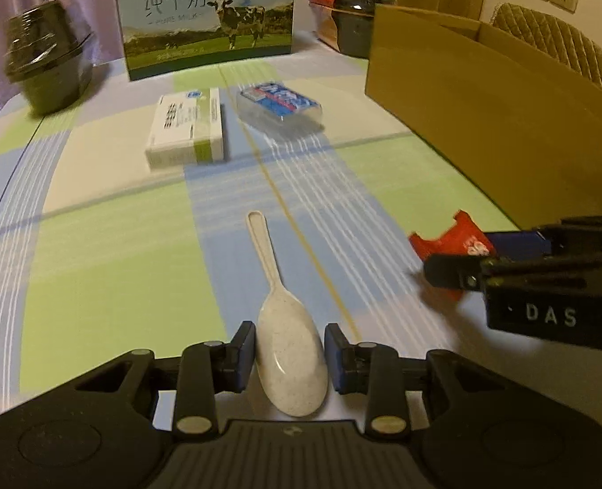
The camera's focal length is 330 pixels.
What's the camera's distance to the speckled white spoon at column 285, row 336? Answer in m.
approximately 0.145 m

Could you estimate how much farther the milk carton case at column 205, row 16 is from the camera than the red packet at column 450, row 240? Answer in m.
approximately 0.206 m

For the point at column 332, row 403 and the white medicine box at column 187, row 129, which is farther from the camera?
the white medicine box at column 187, row 129

